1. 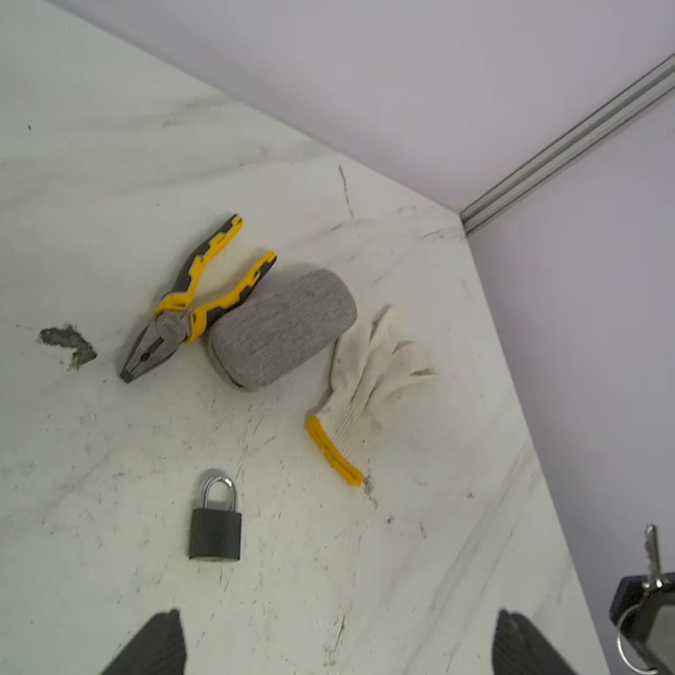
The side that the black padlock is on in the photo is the left.
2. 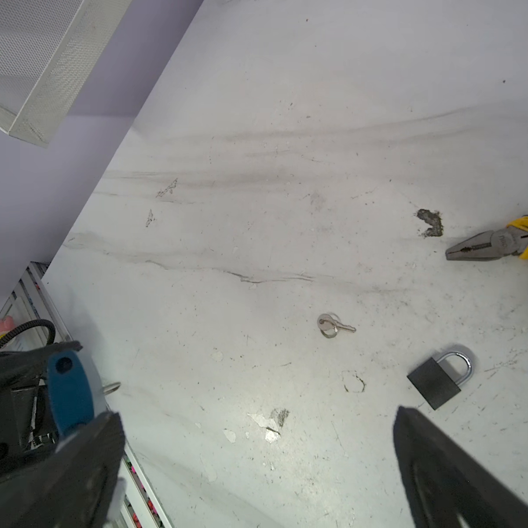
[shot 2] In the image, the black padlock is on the right.
